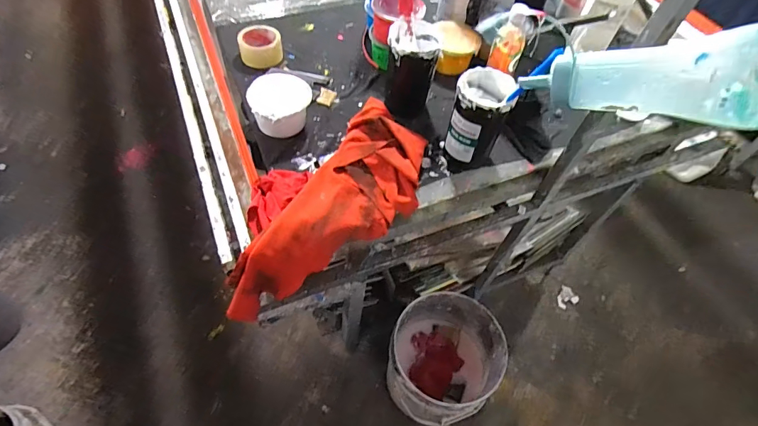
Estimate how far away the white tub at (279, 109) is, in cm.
84.5
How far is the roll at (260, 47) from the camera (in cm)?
101.4
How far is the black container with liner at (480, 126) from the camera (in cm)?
79.2
